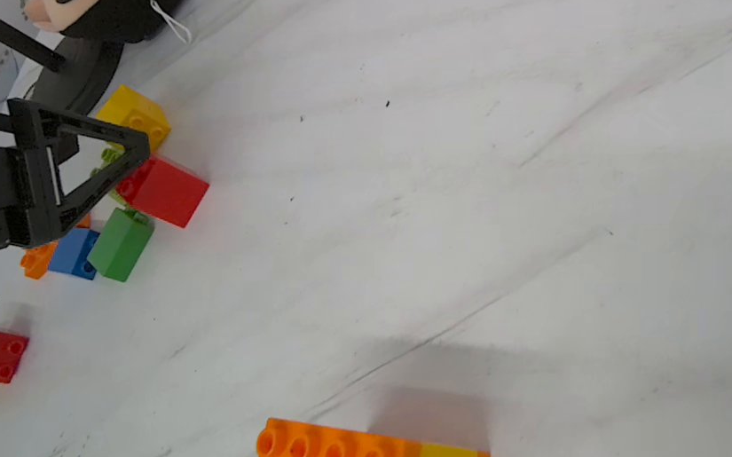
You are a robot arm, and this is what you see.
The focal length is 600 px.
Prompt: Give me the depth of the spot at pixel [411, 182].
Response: 0.308m

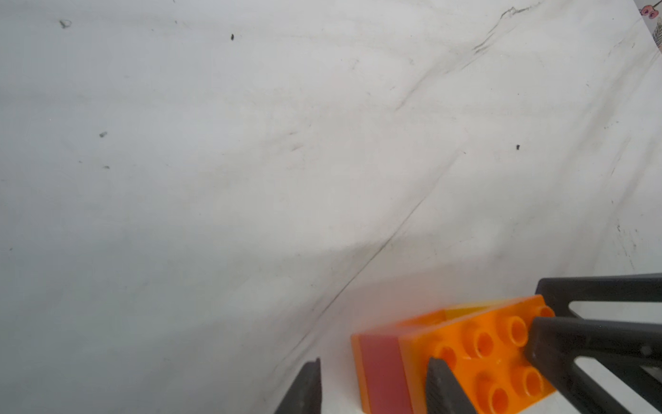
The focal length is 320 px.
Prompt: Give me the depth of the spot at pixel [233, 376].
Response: 0.134m

